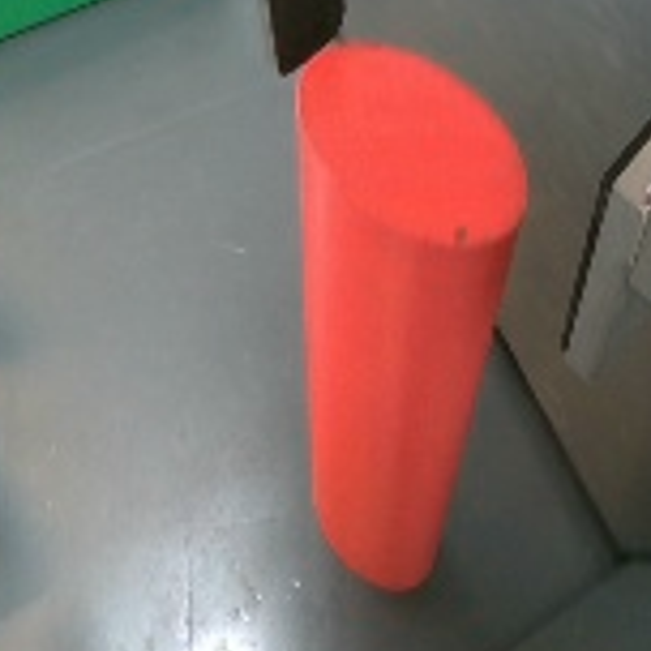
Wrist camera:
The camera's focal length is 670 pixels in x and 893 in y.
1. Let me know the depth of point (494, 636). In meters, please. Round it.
0.24 m
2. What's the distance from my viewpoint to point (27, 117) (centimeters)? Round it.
36 cm
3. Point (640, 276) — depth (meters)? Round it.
0.11 m
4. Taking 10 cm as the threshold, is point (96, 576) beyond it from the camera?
Yes
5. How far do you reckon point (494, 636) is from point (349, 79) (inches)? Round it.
7 in
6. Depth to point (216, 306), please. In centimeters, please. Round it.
30 cm
